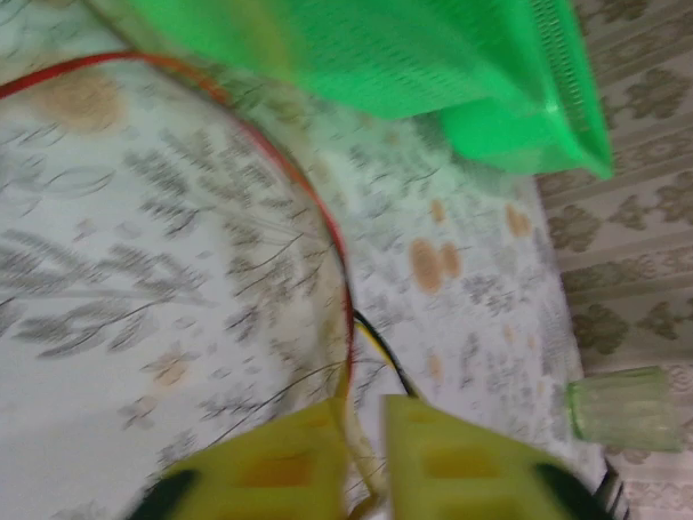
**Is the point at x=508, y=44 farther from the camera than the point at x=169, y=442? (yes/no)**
Yes.

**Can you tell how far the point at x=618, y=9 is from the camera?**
57.9cm.

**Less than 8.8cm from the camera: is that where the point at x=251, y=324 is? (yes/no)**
No.

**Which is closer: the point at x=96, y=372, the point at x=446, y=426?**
The point at x=446, y=426.

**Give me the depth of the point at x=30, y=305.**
12.6cm.

